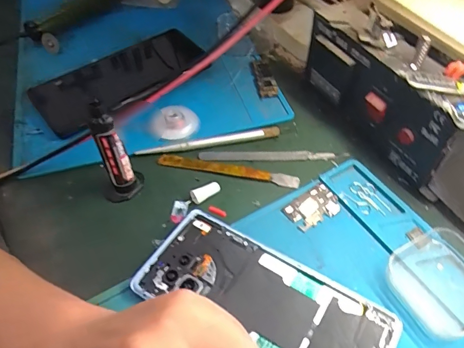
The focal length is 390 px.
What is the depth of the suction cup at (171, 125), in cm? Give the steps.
Endpoints: (150, 122), (199, 122)
Physical size ~ 4.5 cm
Size in the image = 199 - 150 = 49 px
Distance = focal length * physical size / size in the image = 390 * 4.5 / 49 = 35.8 cm
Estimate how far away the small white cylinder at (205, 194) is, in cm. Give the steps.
Endpoints: (190, 199), (220, 187)
Physical size ~ 2.6 cm
Size in the image = sqrt((220 - 190)**2 + (199 - 187)**2) = 32 px
Distance = focal length * physical size / size in the image = 390 * 2.6 / 32 = 31.7 cm
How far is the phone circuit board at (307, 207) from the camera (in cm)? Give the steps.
Endpoints: (291, 222), (334, 194)
Physical size ~ 4.0 cm
Size in the image = sqrt((334 - 291)**2 + (222 - 194)**2) = 51 px
Distance = focal length * physical size / size in the image = 390 * 4.0 / 51 = 30.6 cm
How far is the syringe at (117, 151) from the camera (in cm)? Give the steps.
Endpoints: (96, 99), (121, 202)
Physical size ~ 7.6 cm
Size in the image = sqrt((121 - 96)**2 + (202 - 99)**2) = 106 px
Distance = focal length * physical size / size in the image = 390 * 7.6 / 106 = 28.0 cm
